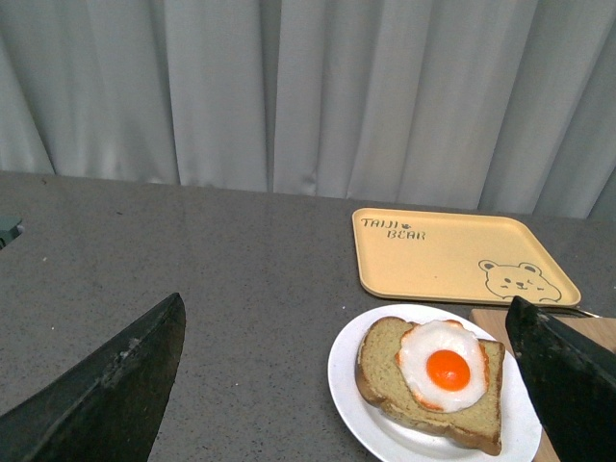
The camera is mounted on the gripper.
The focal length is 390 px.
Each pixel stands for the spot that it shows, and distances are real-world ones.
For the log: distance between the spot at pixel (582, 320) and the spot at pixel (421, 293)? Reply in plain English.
It comes to 20.3 cm.

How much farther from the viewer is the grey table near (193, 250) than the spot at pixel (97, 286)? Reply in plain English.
7.7 cm more distance.

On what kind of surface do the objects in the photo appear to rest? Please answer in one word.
Table

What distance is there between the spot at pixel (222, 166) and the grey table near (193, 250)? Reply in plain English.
Estimated: 21.4 cm.

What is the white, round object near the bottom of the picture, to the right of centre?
A plate

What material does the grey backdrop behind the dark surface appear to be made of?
Pleated fabric

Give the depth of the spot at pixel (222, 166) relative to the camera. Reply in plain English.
It's roughly 72.8 cm from the lens.

